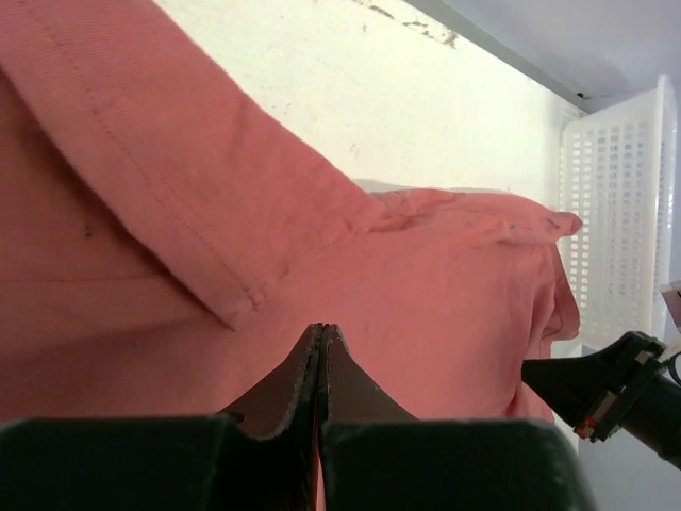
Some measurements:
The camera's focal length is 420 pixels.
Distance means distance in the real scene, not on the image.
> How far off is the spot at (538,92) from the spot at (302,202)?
Approximately 390 mm.
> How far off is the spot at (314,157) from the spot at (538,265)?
Approximately 351 mm.
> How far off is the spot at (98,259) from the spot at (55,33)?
Approximately 68 mm.
